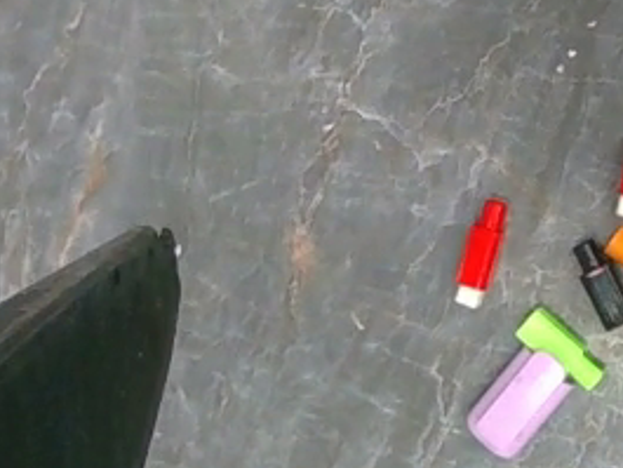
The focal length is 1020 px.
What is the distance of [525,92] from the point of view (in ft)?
1.253

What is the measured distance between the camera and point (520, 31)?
0.381m

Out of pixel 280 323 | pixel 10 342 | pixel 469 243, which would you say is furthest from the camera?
pixel 280 323

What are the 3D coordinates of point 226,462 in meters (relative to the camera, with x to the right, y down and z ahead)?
(-0.032, 0.092, 0.442)

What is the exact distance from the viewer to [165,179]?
44.2 cm

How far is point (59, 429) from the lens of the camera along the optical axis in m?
0.115

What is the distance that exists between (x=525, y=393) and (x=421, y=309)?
0.179 ft

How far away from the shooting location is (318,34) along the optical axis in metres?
0.411

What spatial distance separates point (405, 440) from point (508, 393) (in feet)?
0.177

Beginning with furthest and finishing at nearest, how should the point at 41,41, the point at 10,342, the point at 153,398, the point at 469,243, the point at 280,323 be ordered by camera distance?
the point at 41,41 → the point at 280,323 → the point at 469,243 → the point at 153,398 → the point at 10,342

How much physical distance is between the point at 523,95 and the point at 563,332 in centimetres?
9.1

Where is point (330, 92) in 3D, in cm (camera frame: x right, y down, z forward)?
(0.8, -5.7, 41.2)

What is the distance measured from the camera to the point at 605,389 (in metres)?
0.381

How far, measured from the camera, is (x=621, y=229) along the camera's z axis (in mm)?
365

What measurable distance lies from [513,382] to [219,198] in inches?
5.63

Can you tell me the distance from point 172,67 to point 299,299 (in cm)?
11.1

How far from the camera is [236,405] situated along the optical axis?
0.438m

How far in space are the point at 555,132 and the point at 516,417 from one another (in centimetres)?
10.7

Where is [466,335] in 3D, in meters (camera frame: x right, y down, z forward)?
(0.061, 0.039, 0.399)

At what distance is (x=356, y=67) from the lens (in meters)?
0.407

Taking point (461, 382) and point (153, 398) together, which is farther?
point (461, 382)

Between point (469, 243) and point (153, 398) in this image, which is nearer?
point (153, 398)
